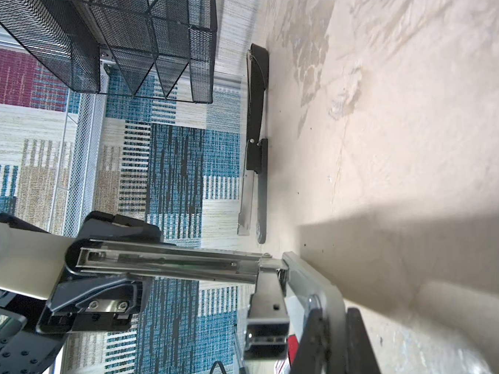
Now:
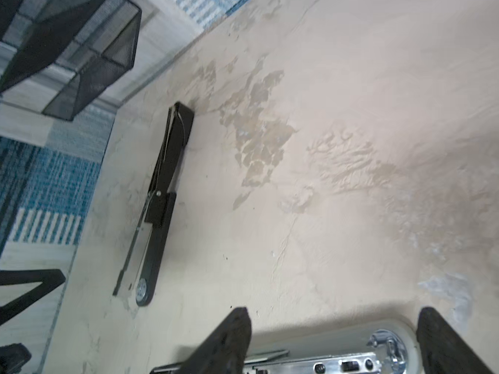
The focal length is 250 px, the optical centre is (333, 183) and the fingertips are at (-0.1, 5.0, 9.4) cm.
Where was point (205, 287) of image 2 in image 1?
[288, 227]
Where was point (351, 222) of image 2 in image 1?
[417, 95]
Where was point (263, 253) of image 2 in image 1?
[322, 180]
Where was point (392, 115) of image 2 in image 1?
out of view
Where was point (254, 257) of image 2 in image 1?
[316, 187]
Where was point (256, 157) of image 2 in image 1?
[307, 64]
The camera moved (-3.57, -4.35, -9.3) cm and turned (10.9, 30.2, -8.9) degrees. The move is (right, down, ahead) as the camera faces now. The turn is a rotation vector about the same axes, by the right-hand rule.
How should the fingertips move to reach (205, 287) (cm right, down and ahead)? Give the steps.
Match in image 1: (288, 227)
Lens distortion: small
Corrected for the turn = (288, 227) rotated by (-10.9, -30.2, 8.9) degrees = (96, 278)
Shift in x = 96 - 205 = -109 px
Pixels from centre = 96 - 333 = -237 px
Depth = (focal length × move right - pixels from centre × move ahead) / shift = (250 × (-3.57) - (-237) × (-9.3)) / (-109) = (-892.5 - 2204.1) / (-109) = -3096.6 / (-109) = 28.4 cm
Right of the camera ≈ -14.7 cm
Down from the camera ≈ 11.1 cm
Offset = (right, down, depth) - fingertips = (-14.7, 11.1, 28.4) - (-0.1, 5.0, 9.4) = (-14.6, 6.1, 19.0) cm
Between the fingers? no
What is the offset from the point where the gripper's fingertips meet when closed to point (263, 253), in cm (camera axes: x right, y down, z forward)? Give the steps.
Match in image 1: (322, 180)
Lens distortion: small
Corrected for the turn = (322, 180) rotated by (-10.9, -30.2, 8.9) degrees = (168, 219)
Shift in x = 168 - 263 = -95 px
Pixels from centre = 168 - 333 = -165 px
Depth = (focal length × move right - pixels from centre × move ahead) / shift = (250 × (-3.57) - (-165) × (-9.3)) / (-95) = (-892.5 - 1534.5) / (-95) = -2427 / (-95) = 25.5 cm
Right of the camera ≈ -7.2 cm
Down from the camera ≈ 6.7 cm
Offset = (right, down, depth) - fingertips = (-7.2, 6.7, 25.5) - (-0.1, 5.0, 9.4) = (-7.1, 1.7, 16.1) cm
Between the fingers? no
